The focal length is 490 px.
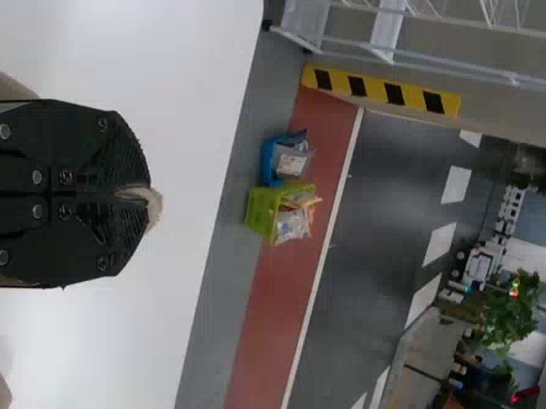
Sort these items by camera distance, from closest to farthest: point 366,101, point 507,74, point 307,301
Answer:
point 507,74 → point 366,101 → point 307,301

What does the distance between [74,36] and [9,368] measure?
1.143ft

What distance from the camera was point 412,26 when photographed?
2143mm

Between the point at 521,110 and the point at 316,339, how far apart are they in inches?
95.58

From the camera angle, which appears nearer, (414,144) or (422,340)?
(414,144)

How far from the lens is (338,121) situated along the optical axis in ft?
9.704

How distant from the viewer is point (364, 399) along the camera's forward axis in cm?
579.8

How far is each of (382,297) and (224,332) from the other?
3033 mm

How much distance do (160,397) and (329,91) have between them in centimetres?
198.1

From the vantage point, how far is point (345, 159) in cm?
322.7

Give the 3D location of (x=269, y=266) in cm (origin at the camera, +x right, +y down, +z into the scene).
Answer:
(-1.6, 34.6, 272.7)

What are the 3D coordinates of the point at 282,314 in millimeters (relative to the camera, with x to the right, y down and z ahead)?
(67, 696, 3084)

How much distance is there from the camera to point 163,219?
654mm

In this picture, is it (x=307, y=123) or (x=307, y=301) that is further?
(x=307, y=301)

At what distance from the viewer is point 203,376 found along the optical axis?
246.9 centimetres

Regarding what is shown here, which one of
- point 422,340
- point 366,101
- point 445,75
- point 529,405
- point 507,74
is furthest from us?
point 422,340

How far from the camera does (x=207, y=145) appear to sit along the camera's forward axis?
26.95 inches

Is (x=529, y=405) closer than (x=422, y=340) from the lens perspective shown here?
Yes

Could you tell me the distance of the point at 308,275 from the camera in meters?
3.256

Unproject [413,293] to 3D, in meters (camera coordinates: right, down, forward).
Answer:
(1.961, 1.245, 6.641)

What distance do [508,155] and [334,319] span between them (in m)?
10.184

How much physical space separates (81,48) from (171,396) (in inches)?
21.73

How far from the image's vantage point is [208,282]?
226.4 centimetres
